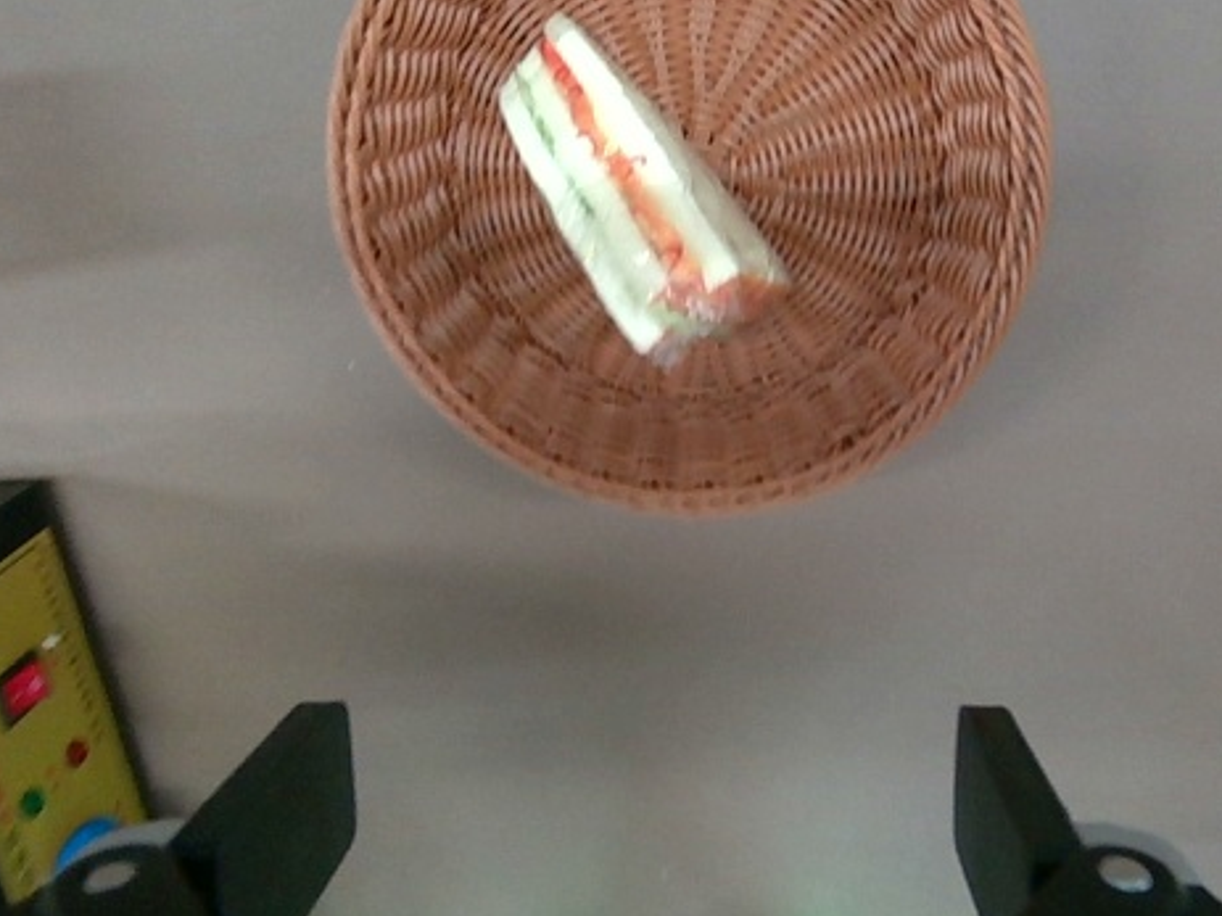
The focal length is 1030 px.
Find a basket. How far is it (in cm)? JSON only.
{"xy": [890, 273], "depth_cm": 46.8}
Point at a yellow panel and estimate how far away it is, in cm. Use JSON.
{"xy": [19, 708], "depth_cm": 49.2}
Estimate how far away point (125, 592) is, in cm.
55.2
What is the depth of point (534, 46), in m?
0.423
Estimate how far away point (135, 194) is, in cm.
47.3
